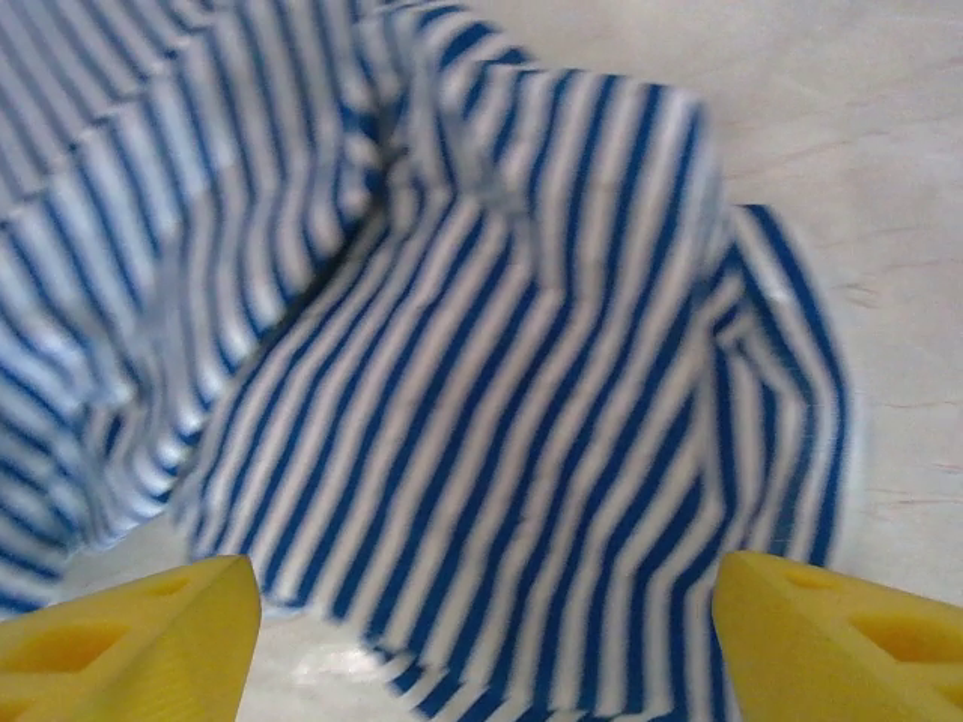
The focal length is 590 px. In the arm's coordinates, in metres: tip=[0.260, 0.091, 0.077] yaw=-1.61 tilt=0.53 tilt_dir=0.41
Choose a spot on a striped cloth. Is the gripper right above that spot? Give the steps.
Striped cloth: pixel (396, 300)
Going straight down, the gripper lands at: (532, 516)
Gap right in the image ≈ -0.032 m
Gap up in the image ≈ 0.052 m
Image right, in the arm's axes = (cos(yaw), sin(yaw)) = (cos(-1.61), sin(-1.61)) = (-0.039, -0.999)
Image up, in the arm's axes = (-sin(yaw), cos(yaw)) = (0.999, -0.039)
Move = gap right × image right + gap up × image up = -0.032 × (-0.039, -0.999) + 0.052 × (0.999, -0.039) = (0.053, 0.030) m
New position = tip + move = (0.260, 0.091) + (0.053, 0.030) = (0.313, 0.121) m
Length of the move = √(0.053² + 0.030²) = 0.061 m
Lined up (within 0.02 m)? 0.061 ≥ 0.02, so no
